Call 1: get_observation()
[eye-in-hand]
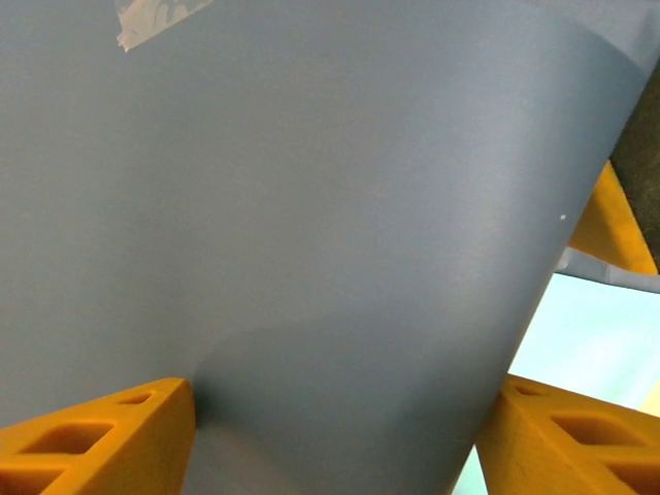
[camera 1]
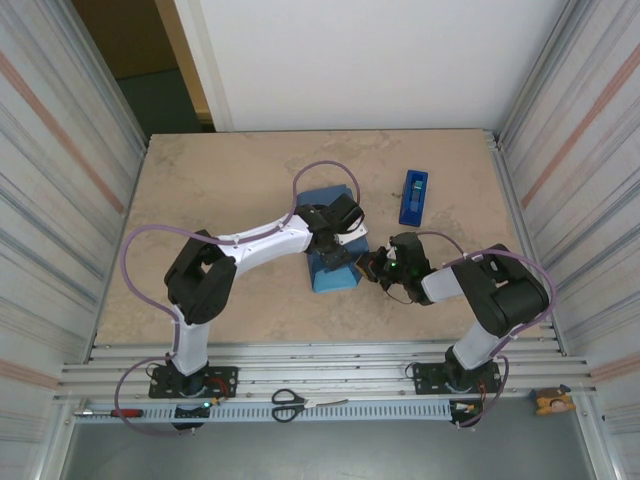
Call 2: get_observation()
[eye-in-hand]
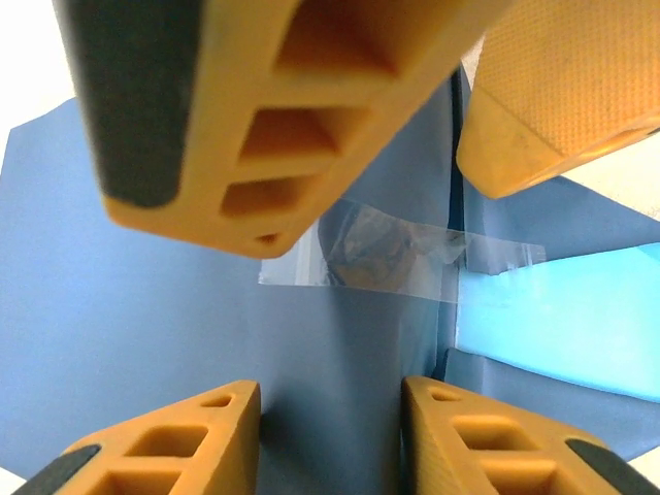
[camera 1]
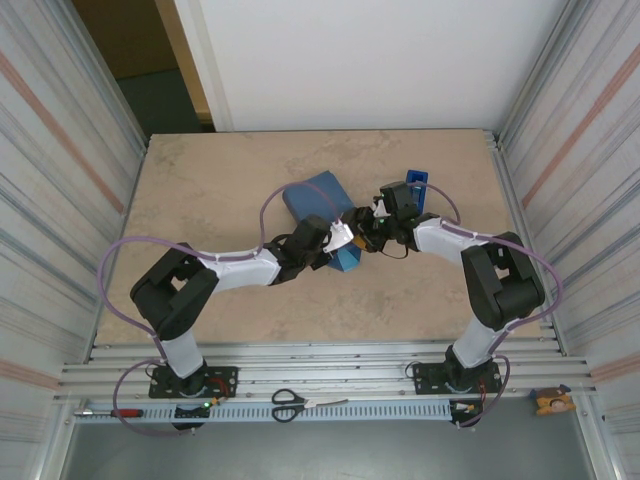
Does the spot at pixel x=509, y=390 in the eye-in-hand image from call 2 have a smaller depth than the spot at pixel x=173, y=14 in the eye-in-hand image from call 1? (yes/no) No
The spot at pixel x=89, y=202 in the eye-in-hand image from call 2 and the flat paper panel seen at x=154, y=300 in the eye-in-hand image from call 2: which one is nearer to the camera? The flat paper panel seen at x=154, y=300 in the eye-in-hand image from call 2
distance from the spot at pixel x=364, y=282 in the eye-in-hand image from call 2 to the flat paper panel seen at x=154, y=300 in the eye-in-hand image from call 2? 0.071 m
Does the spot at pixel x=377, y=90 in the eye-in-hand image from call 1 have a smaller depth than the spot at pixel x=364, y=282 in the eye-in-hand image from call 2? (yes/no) Yes
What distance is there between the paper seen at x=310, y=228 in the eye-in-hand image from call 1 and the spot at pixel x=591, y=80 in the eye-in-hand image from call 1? 0.053 m
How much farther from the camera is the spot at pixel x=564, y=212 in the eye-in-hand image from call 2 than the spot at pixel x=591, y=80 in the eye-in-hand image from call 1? 0.068 m
